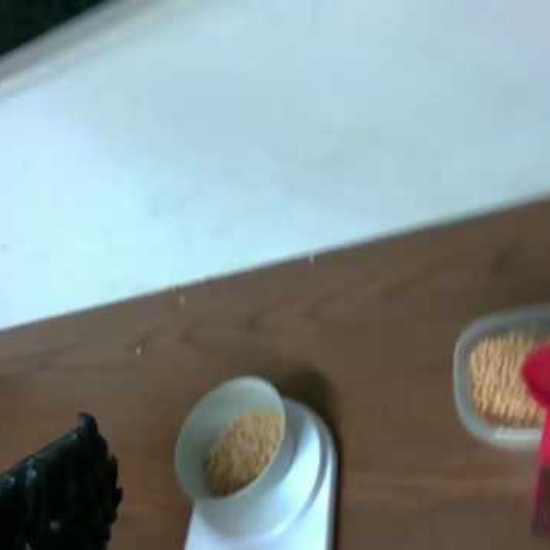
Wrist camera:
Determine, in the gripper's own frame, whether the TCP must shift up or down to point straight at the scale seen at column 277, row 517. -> Down
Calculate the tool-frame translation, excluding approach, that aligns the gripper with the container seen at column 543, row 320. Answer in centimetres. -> Right by 18.1 cm; down by 15.2 cm
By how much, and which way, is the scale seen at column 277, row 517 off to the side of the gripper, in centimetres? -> Left by 5.8 cm
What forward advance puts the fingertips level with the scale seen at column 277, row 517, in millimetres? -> Approximately 246 mm
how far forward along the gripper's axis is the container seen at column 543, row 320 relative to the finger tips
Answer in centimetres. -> Approximately 31.5 cm
